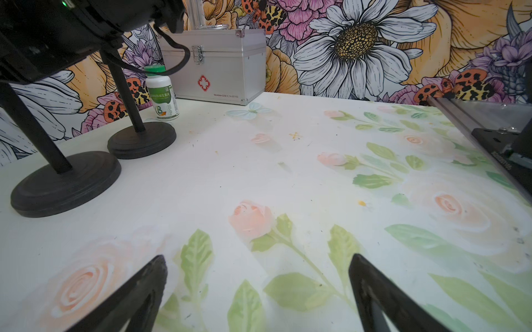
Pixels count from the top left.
Q: If the end effector travels 0.26m straight along where it's pointed, does it stop short of the thin pole at (48, 153)?
A: Nope.
Q: L/R offset to the thin pole at (48, 153) from the tips? Reply in plain English.
A: 0.280m left, more or less.
